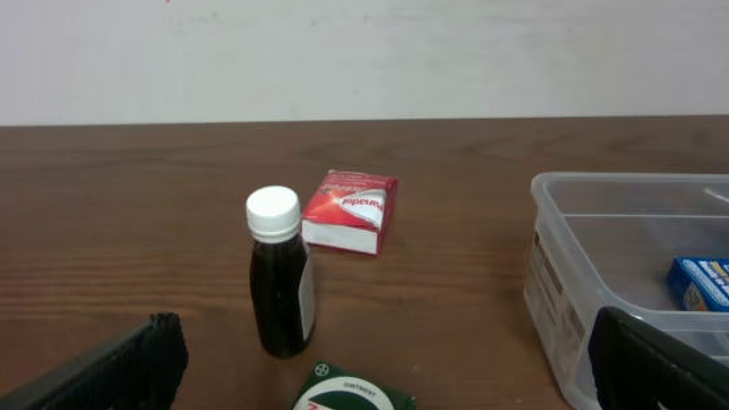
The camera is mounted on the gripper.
left or right for the bottle
Answer: left
Guess how far the bottle is from the lens. Give it in inches.
Answer: 9.8
Q: lateral offset of the blue box at (712, 284) from the end effector's fingertips. Give it in inches. Positive means right.
Answer: 9.2
In this image, how far are the gripper's fingertips from the red box at (346, 214), in inches?
Answer: 10.7
Is the gripper going to be short of the blue box at (712, 284) even after moving 3.4 inches in the direction it points? (Y/N)
Answer: Y
